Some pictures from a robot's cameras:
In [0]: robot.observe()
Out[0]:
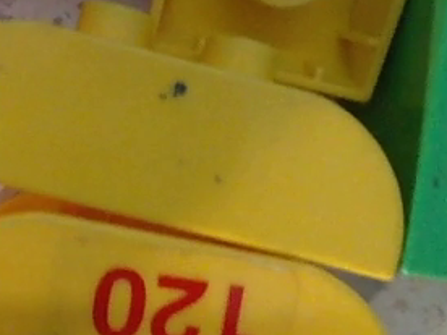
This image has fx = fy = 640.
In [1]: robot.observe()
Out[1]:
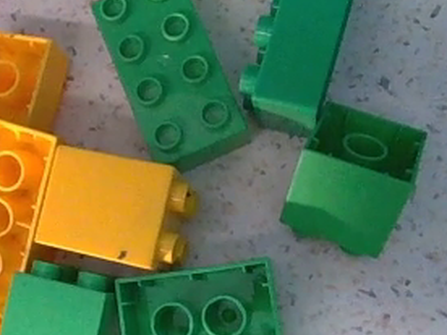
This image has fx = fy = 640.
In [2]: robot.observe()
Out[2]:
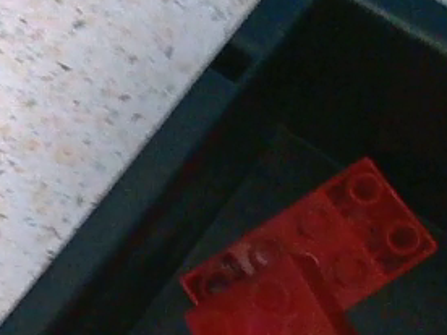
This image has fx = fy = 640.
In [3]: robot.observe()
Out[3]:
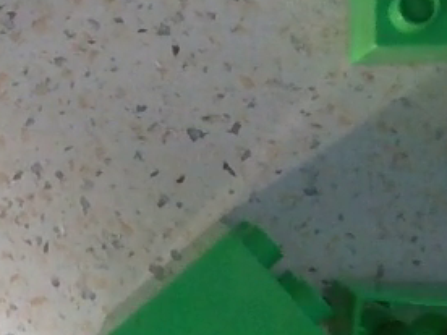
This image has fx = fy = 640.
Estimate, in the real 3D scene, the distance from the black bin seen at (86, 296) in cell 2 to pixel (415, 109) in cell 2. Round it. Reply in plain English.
The straight-line distance between the black bin seen at (86, 296) in cell 2 and pixel (415, 109) in cell 2 is 9cm.
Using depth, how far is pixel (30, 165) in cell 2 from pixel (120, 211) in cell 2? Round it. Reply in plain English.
Pixel (120, 211) in cell 2 lies at a distance from pixel (30, 165) in cell 2 of about 10cm.
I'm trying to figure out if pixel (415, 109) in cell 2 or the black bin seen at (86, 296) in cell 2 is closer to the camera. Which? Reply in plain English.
Of the two, pixel (415, 109) in cell 2 and the black bin seen at (86, 296) in cell 2, the one nearest the camera is the black bin seen at (86, 296) in cell 2.
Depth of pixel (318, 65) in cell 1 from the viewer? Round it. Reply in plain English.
Seen from the camera, pixel (318, 65) in cell 1 lies at a depth of 19cm.
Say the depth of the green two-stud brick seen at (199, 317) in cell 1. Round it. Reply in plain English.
Measured from the camera, the green two-stud brick seen at (199, 317) in cell 1 is 20cm away.
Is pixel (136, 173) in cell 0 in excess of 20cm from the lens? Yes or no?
No.
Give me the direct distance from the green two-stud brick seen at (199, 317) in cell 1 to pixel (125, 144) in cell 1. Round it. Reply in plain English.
The green two-stud brick seen at (199, 317) in cell 1 and pixel (125, 144) in cell 1 sit about 7cm from each other.
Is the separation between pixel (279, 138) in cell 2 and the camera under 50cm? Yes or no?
Yes.
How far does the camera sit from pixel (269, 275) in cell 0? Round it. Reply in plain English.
The z-distance from the camera to pixel (269, 275) in cell 0 is 8cm.
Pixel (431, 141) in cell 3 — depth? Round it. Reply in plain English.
The depth of pixel (431, 141) in cell 3 is 17cm.
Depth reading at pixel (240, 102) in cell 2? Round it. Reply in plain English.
Seen from the camera, pixel (240, 102) in cell 2 lies at a depth of 14cm.
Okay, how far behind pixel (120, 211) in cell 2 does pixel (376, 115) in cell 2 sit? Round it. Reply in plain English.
Relative to the camera, pixel (376, 115) in cell 2 is deeper than pixel (120, 211) in cell 2 by 5cm.
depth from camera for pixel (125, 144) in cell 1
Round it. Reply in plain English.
The camera's distance to pixel (125, 144) in cell 1 comes out to 23cm.
